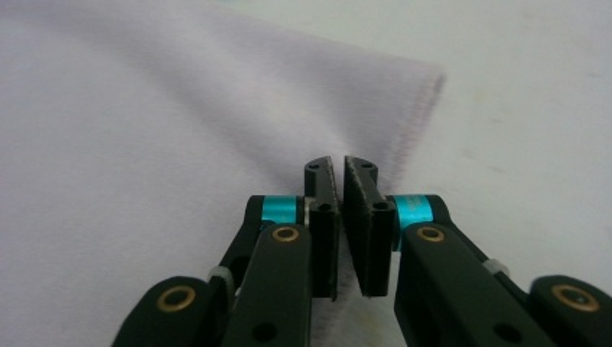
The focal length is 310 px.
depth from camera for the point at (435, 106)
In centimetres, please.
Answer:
about 13.4 cm
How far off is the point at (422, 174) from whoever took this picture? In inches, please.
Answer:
about 4.7 in
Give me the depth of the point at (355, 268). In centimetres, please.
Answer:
about 8.4 cm
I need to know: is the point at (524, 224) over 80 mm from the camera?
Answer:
yes
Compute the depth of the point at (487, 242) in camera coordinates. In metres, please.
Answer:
about 0.105 m
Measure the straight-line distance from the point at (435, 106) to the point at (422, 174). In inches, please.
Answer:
about 1.4 in
